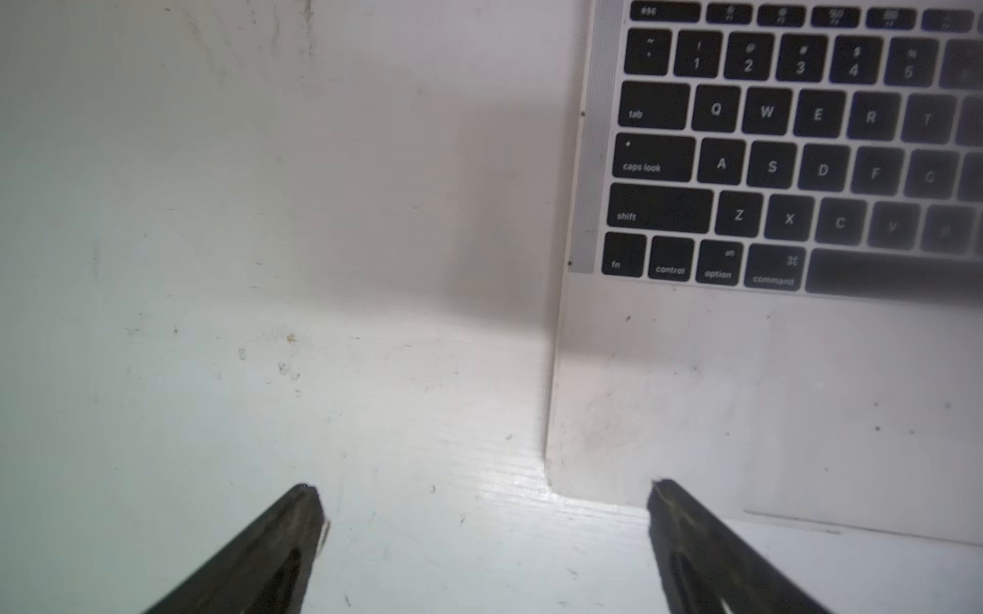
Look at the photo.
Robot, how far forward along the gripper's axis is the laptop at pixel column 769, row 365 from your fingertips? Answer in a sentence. Along the gripper's pointing direction, the laptop at pixel column 769, row 365 lies ahead of the fingertips by 5.3 cm.
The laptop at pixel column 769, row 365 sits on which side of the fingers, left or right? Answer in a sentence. The side of the gripper that the laptop at pixel column 769, row 365 is on is the right.
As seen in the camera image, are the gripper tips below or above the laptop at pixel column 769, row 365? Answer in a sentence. In the camera image, the gripper tips are below the laptop at pixel column 769, row 365.
